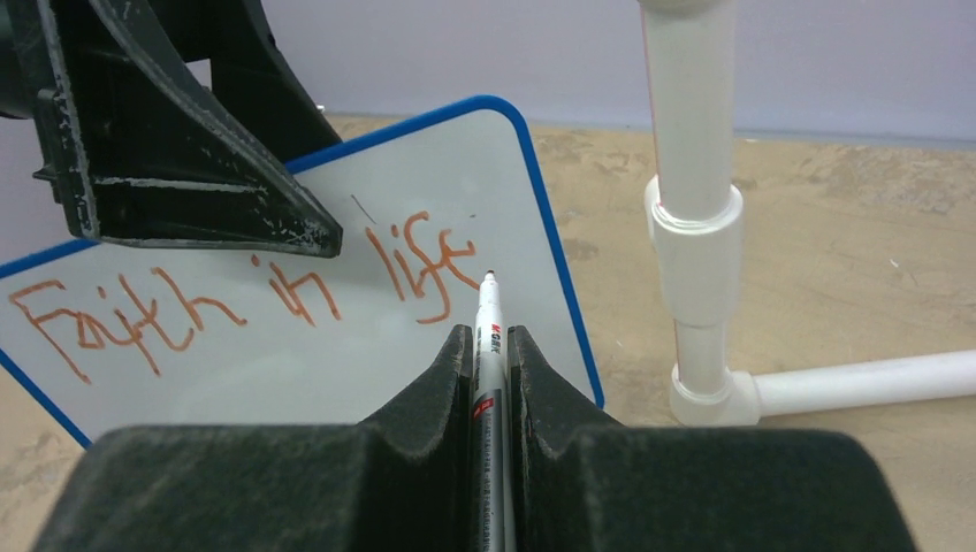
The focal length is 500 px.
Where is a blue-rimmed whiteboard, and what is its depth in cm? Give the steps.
Location: (153, 336)
Edge pixels: (32, 395), (561, 245)
Size in the image = √((561 − 32)² + (395 − 245)²) = 550 px
Real size ≈ 31.6 cm
Depth = focal length × real size / size in the image = 500 × 31.6 / 550 = 28.7 cm
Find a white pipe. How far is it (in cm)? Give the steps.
Location: (937, 376)
Edge pixels: (864, 362), (869, 405)
Size in the image = √((869 − 864)² + (405 − 362)²) = 43 px
Real size ≈ 2.5 cm
Depth = focal length × real size / size in the image = 500 × 2.5 / 43 = 29.1 cm
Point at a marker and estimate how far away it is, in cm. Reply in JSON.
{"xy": [489, 382], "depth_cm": 12.5}
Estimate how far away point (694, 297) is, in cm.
21.2
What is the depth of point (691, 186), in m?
0.175
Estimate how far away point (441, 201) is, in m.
0.245
